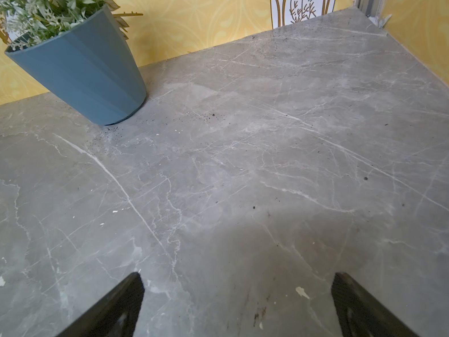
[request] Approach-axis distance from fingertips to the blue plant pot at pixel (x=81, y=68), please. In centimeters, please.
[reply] 21.7 centimeters
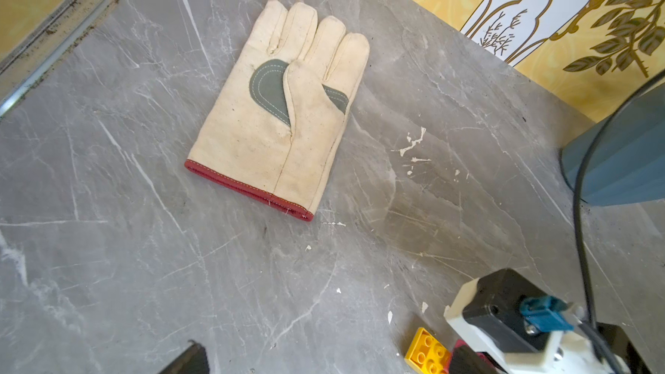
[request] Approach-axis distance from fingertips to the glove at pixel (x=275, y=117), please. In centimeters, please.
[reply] 22.0 centimeters
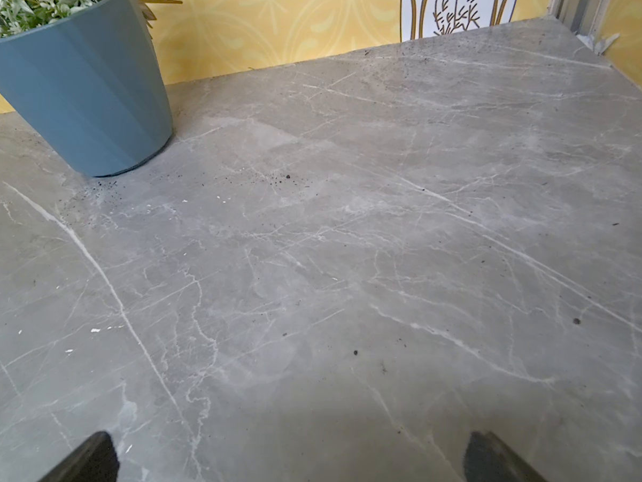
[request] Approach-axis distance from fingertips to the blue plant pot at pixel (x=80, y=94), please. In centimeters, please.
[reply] 24.2 centimeters
